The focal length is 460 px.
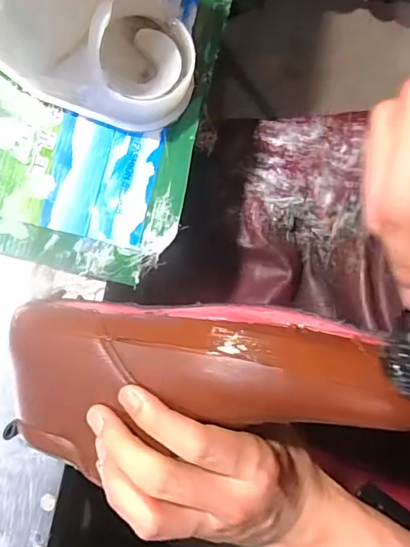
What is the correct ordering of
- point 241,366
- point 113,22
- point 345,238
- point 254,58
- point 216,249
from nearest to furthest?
point 241,366 < point 113,22 < point 345,238 < point 216,249 < point 254,58

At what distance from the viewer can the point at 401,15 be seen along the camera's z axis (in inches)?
49.80

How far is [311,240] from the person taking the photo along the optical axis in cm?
52.6

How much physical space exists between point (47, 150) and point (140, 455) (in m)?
0.256

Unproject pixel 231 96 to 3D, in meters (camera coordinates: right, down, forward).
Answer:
(0.071, -0.482, 1.195)

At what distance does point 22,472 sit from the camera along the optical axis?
377mm

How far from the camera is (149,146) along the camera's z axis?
1.302ft

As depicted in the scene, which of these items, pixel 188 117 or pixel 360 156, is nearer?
pixel 188 117

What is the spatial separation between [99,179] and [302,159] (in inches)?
9.38

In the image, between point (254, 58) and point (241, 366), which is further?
point (254, 58)

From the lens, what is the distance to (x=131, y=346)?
275 mm

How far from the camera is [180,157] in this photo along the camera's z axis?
389mm

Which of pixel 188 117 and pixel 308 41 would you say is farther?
pixel 308 41

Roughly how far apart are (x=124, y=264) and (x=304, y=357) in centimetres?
18.4

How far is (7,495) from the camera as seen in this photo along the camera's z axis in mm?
375

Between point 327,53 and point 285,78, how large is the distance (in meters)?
0.127

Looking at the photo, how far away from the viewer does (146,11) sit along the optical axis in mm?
351

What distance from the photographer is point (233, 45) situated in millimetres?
1181

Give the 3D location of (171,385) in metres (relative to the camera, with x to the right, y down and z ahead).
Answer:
(-0.021, 0.061, 0.271)

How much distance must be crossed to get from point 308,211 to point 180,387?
0.308m

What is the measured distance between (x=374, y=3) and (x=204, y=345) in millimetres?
1350

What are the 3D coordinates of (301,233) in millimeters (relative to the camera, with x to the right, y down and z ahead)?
(104, -48, 525)

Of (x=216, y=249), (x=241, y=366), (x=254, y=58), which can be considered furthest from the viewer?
(x=254, y=58)
